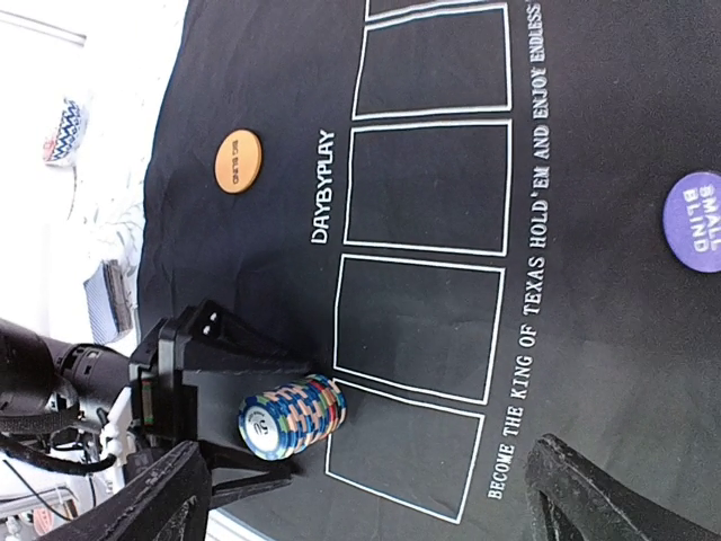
> Checking alignment with the purple disc located at (692, 213): does the arm go left or right?
Right
> Seen from my wrist camera, is the orange disc located at (239, 158) above or below my line, and how far?
Up: 4.7 cm
> By how much, and which way, is the orange disc located at (239, 158) off to the side of the gripper?
Left: 9.4 cm
> Where is the purple disc located at (692, 213) vertically relative to where my hand is pointing, in the wrist camera image?
Up: 5.5 cm
